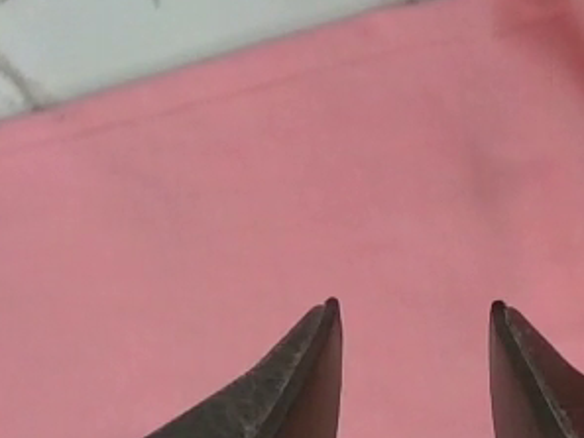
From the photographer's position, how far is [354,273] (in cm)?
23.6

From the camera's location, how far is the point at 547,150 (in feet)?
0.700

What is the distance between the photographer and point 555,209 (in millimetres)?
216

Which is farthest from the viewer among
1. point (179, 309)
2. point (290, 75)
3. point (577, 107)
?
point (179, 309)

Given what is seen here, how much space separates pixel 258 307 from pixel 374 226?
0.150ft

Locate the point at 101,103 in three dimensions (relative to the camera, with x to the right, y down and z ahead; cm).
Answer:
(-5.7, -3.6, 24.8)

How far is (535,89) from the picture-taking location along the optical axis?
8.31 inches

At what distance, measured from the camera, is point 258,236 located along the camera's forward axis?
24.2cm

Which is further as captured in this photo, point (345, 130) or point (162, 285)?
point (162, 285)

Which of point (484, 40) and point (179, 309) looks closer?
point (484, 40)

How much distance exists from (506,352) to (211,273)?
5.62 inches

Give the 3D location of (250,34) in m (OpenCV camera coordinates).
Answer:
(-0.011, -0.054, 0.231)

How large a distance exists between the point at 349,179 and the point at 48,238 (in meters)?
0.101

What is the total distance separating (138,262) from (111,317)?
2.2cm

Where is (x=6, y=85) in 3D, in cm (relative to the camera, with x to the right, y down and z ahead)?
(-8.7, -4.1, 25.6)

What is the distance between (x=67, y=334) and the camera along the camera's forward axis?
267mm

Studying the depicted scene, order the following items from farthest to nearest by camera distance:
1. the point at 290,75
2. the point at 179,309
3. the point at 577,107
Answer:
the point at 179,309, the point at 290,75, the point at 577,107

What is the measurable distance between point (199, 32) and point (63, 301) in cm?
9.9

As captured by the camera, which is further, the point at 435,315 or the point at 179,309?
the point at 179,309

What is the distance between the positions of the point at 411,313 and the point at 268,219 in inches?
2.07

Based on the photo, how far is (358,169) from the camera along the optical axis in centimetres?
23.0

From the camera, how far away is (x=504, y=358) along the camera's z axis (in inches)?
4.77

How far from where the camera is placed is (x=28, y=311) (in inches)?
10.59
